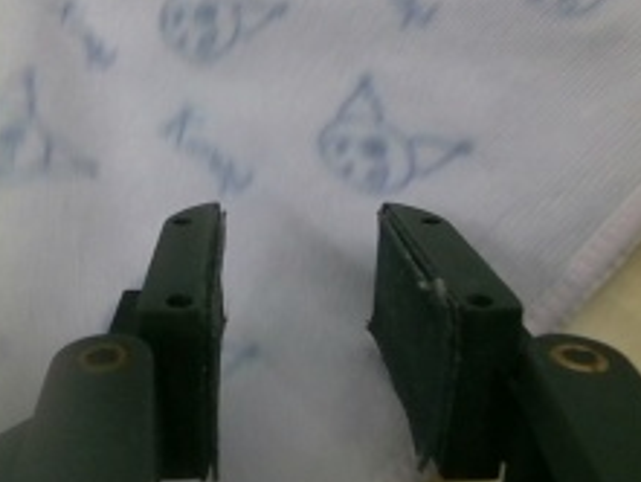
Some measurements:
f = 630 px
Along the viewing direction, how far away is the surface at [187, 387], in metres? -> 0.076 m
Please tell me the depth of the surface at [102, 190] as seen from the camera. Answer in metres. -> 0.149 m
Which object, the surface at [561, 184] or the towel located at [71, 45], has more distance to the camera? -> the towel located at [71, 45]
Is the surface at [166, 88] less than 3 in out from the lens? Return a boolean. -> false
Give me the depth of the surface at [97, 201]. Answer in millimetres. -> 146 mm
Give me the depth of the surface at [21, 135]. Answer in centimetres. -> 15.3 cm
